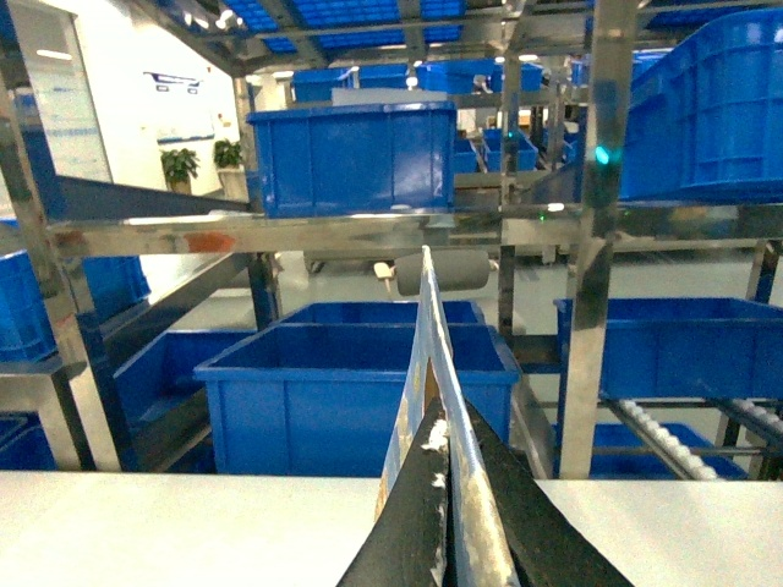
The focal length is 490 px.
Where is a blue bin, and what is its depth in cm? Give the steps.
Pixel: (344, 159)
Edge pixels: (260, 166), (452, 153)
Size in the image = √((452 - 260)² + (166 - 153)²) = 192 px
Actual size ≈ 32.0 cm
Depth = focal length × actual size / size in the image = 490 × 32.0 / 192 = 81.7 cm
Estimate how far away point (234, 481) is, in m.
0.651
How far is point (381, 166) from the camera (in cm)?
80.5
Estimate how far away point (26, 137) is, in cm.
55.0
